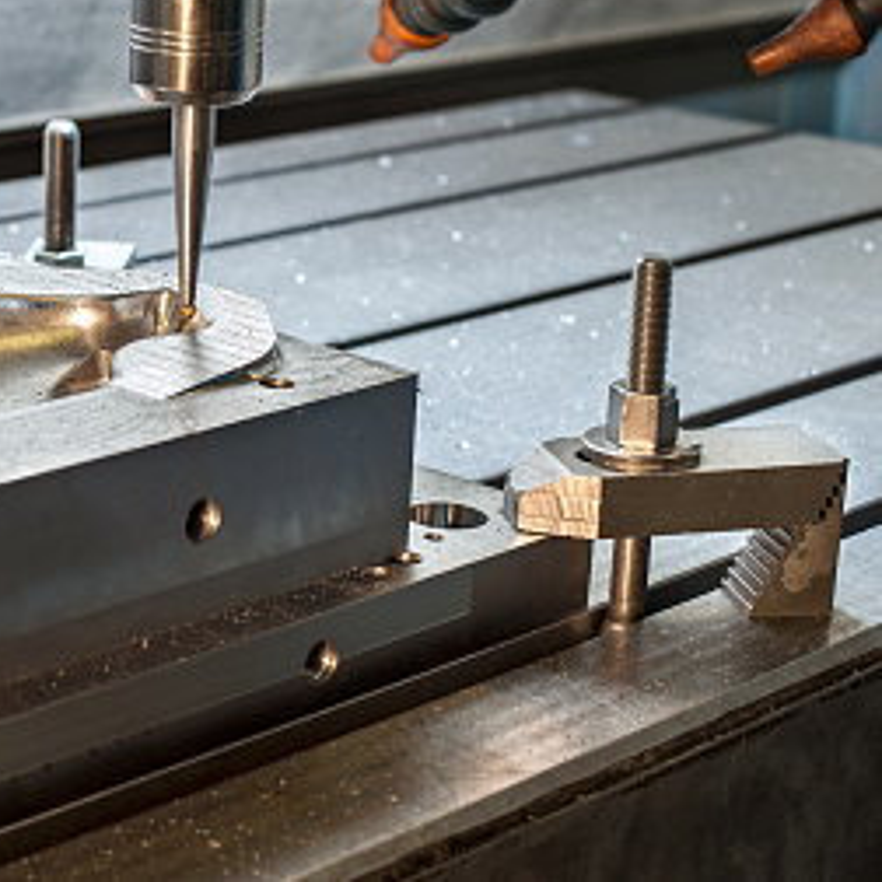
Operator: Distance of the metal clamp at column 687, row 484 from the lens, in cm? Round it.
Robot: 151
